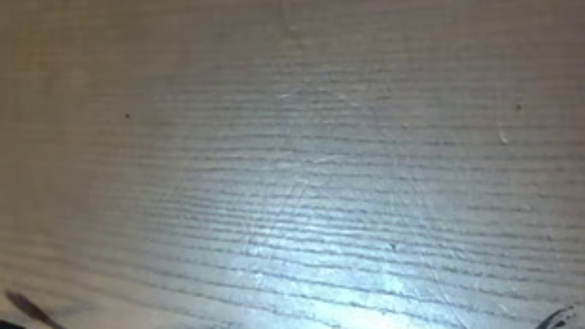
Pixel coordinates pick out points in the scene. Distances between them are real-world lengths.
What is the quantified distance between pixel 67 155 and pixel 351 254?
0.491 ft

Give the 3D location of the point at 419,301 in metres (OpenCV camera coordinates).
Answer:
(0.054, 0.060, 0.274)

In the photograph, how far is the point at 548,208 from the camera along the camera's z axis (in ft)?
0.822

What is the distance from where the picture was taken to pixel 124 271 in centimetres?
31.1

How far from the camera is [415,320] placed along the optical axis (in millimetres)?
276

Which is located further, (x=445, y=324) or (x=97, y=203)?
(x=97, y=203)

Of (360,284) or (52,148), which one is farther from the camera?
(52,148)

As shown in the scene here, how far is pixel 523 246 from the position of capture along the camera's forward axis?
0.842ft

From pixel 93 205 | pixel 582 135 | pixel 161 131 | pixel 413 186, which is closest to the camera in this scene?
pixel 582 135

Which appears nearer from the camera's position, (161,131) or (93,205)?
(161,131)

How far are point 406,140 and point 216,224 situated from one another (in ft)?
0.312

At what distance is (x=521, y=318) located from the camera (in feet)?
0.865

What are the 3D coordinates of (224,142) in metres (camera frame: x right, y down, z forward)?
(-0.032, -0.010, 0.279)

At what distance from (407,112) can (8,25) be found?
0.646 feet

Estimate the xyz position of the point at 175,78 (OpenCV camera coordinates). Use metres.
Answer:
(-0.054, -0.039, 0.277)

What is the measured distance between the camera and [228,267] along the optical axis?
11.60 inches

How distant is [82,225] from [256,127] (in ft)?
0.370

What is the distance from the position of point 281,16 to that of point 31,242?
187 mm

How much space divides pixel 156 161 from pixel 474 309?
156 mm

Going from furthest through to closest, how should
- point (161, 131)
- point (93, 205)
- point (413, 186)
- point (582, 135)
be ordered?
point (93, 205)
point (161, 131)
point (413, 186)
point (582, 135)

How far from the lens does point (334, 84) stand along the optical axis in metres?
0.259

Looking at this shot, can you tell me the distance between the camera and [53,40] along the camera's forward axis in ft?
0.945

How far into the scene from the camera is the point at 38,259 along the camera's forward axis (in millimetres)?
325
